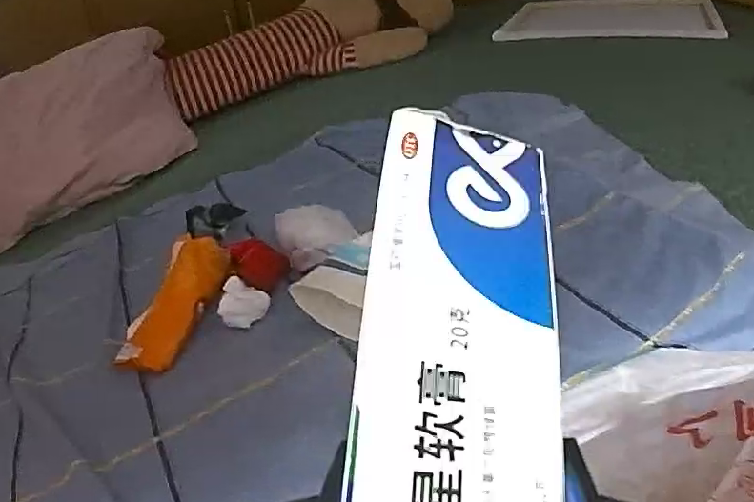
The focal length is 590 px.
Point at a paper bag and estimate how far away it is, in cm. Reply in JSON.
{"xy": [336, 294], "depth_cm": 42.3}
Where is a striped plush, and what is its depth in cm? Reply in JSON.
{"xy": [308, 42], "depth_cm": 113.0}
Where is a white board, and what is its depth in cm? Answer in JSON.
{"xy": [613, 18], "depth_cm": 118.1}
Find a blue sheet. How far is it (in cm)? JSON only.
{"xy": [98, 423], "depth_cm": 41.6}
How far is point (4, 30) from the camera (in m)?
1.017
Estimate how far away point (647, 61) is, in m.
0.904
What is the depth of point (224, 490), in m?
0.349
